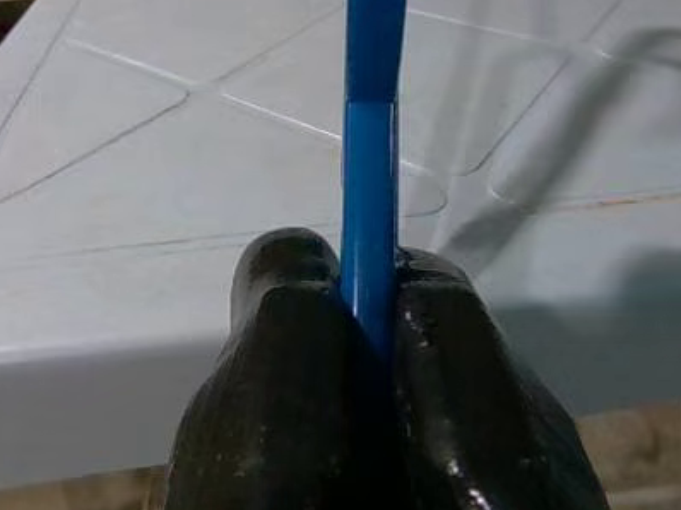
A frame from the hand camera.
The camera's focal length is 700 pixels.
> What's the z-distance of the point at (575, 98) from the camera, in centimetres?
The depth is 25 cm.
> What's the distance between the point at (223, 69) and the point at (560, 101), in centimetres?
The distance is about 13 cm.
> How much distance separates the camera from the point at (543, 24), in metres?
0.31 m, roughly.
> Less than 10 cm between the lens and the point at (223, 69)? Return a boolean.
false
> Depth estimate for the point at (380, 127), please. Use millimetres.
Approximately 89 mm.
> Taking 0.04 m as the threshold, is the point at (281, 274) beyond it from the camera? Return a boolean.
true
